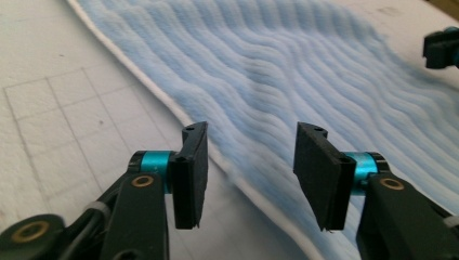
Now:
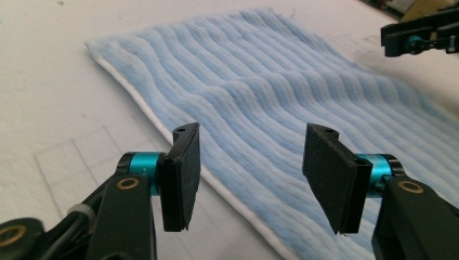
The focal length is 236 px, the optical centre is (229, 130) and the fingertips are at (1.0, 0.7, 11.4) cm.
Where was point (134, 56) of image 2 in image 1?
[120, 17]
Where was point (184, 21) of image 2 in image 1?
out of view
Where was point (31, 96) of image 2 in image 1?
[7, 31]
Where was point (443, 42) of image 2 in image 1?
out of view
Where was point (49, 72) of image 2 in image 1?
[28, 9]
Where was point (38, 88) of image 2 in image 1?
[15, 24]
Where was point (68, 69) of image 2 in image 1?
[49, 10]
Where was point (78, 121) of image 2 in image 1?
[54, 60]
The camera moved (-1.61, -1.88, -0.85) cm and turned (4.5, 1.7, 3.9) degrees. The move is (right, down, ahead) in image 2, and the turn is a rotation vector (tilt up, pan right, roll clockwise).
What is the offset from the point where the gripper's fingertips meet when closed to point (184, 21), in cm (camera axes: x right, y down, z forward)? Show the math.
Same point in image 1: out of view, so can't triangulate
Depth by eye ≈ 27.0 cm
Right of the camera = (x - centre x) × depth / focal length = (184 - 229) × 27.0 / 236 = -5.1 cm
Down from the camera = (y - centre y) × depth / focal length = (21 - 130) × 27.0 / 236 = -12.5 cm
Offset = (right, down, depth) - fingertips = (-5.1, -12.5, 27.0) - (1.0, 0.7, 11.4) = (-6.1, -13.2, 15.6) cm
If I closed now, would that point be between the fingertips? no
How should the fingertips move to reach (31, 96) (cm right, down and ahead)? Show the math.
Same point in image 1: (7, 31)
Lens distortion: small
Corrected for the turn = (7, 31) rotated by (-4.5, -1.7, -3.9) degrees = (-6, 65)
Disparity in x = -6 - 31 = -37 px
Pixels from centre = -6 - 229 = -235 px
Depth = (focal length × move right - pixels from centre × move ahead) / disparity = (236 × (-1.61) - (-235) × (-0.85)) / (-37) = (-379.96 - 199.75) / (-37) = -579.71 / (-37) = 15.7 cm
Right of the camera = (x - centre x) × depth / focal length = (31 - 229) × 15.7 / 236 = -13.2 cm
Down from the camera = (y - centre y) × depth / focal length = (96 - 130) × 15.7 / 236 = -2.3 cm
Offset = (right, down, depth) - fingertips = (-13.2, -2.3, 15.7) - (1.0, 0.7, 11.4) = (-14.2, -3.0, 4.3) cm
If I closed now, would that point be between the fingertips? no
